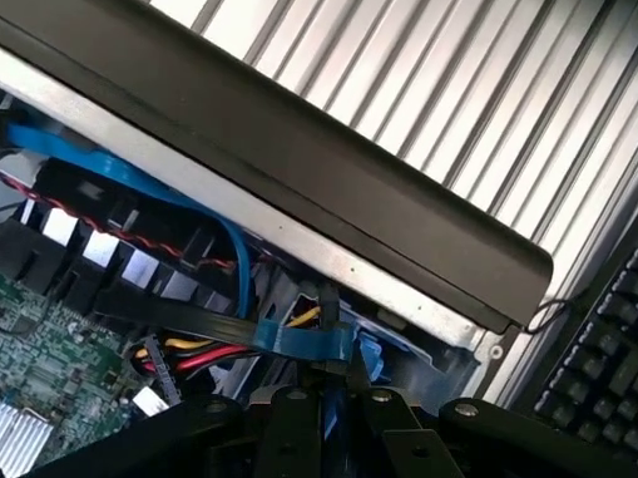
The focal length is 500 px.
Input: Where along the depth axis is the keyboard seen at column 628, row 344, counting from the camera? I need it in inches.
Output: 14.0
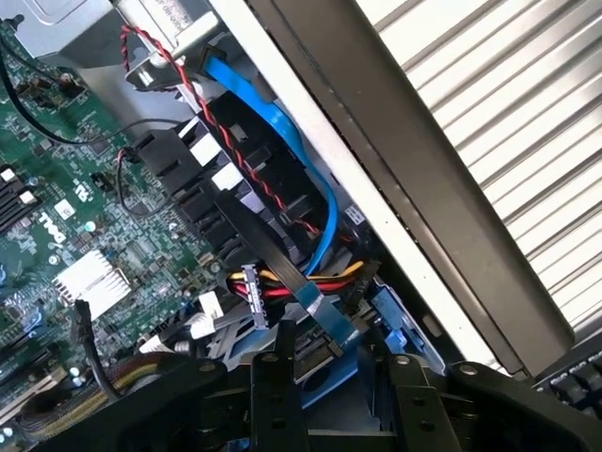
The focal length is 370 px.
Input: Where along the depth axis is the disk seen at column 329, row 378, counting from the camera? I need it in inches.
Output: 8.2
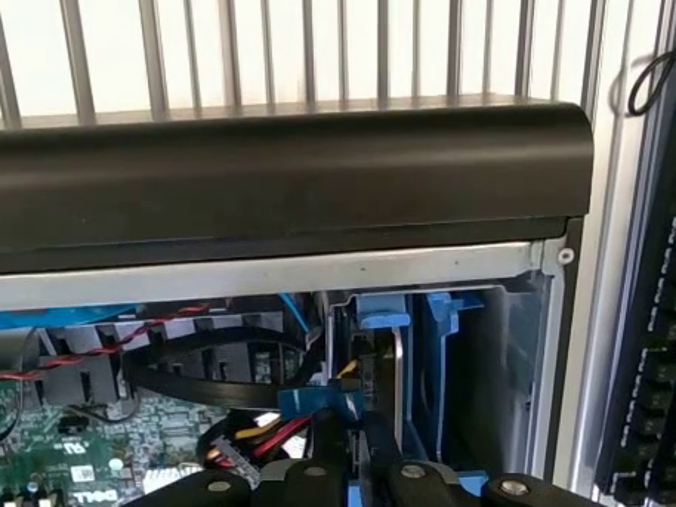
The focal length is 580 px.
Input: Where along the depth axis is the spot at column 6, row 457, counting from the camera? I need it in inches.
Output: 13.5
